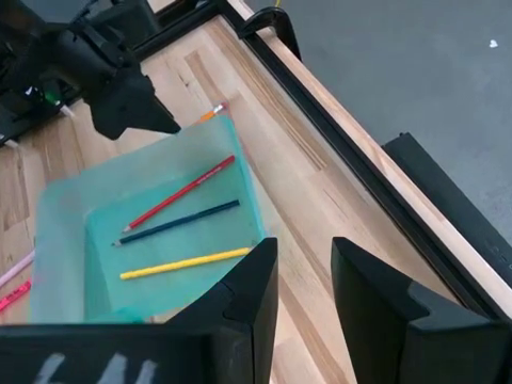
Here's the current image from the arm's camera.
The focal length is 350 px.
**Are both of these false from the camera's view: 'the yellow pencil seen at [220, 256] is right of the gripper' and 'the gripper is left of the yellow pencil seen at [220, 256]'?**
Yes

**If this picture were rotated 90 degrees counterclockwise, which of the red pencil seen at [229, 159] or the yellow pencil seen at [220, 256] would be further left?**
The red pencil

